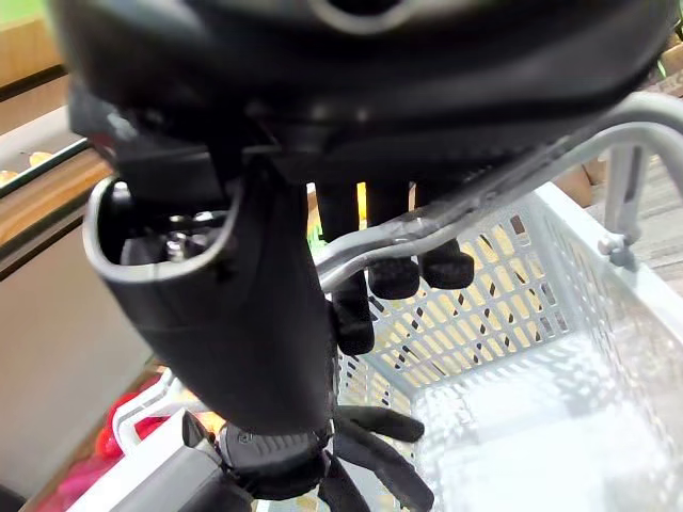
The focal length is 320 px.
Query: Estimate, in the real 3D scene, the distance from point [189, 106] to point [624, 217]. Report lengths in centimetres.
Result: about 14.7 cm
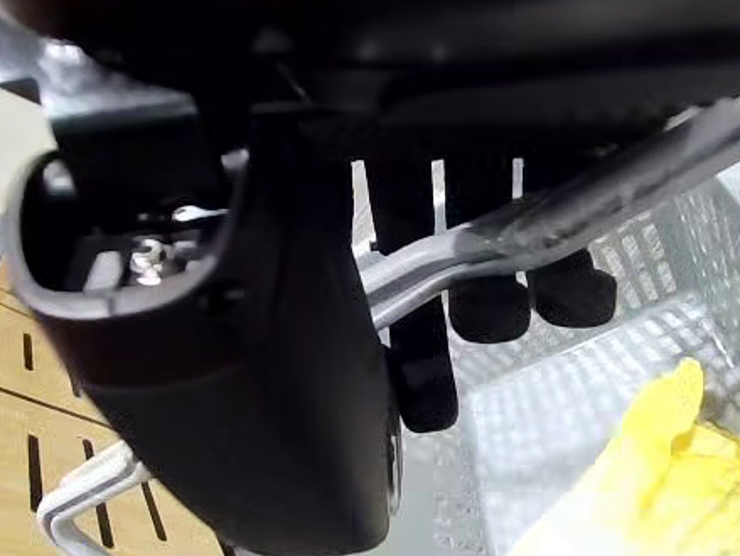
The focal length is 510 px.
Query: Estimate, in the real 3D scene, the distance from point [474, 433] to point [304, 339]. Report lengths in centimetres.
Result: about 36.8 cm
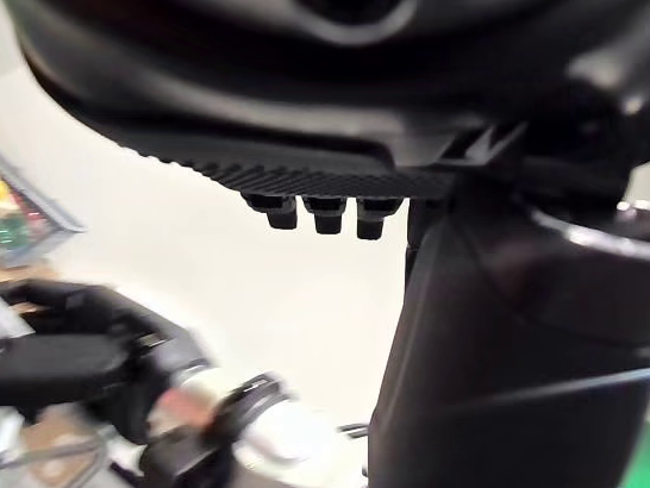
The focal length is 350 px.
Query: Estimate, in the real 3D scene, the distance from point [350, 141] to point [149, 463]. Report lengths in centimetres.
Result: about 24.3 cm
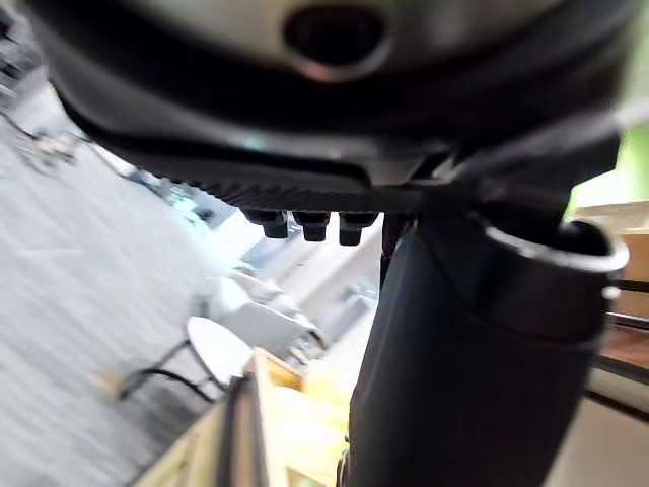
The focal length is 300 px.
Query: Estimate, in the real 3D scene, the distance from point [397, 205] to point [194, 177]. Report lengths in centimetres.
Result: about 3.9 cm
